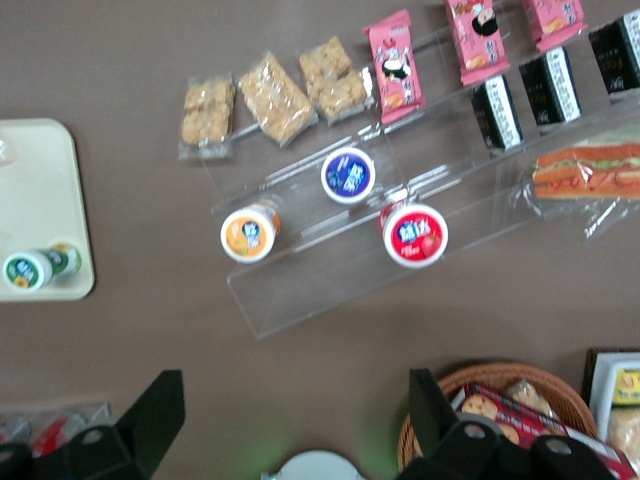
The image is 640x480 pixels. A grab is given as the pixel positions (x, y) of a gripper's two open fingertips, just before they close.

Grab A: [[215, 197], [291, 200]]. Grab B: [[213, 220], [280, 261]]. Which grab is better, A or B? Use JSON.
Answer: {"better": "B", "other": "slips"}

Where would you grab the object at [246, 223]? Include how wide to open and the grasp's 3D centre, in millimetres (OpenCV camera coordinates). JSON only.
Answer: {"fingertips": [[231, 204], [275, 257]], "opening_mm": 76, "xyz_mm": [-78, -10, 427]}

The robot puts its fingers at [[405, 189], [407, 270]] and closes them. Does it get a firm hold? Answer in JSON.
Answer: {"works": true}

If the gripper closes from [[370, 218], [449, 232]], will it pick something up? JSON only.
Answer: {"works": true}

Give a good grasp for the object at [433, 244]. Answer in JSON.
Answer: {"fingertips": [[381, 260], [436, 199]]}

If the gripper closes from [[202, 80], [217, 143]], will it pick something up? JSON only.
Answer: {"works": false, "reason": "finger_hits_object"}

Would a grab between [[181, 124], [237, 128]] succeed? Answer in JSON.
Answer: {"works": true}

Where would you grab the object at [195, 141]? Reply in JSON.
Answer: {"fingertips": [[179, 116], [239, 119]]}

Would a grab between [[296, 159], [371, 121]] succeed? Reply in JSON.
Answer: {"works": false, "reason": "slips"}

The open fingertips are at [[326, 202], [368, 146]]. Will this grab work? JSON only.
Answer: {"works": true}

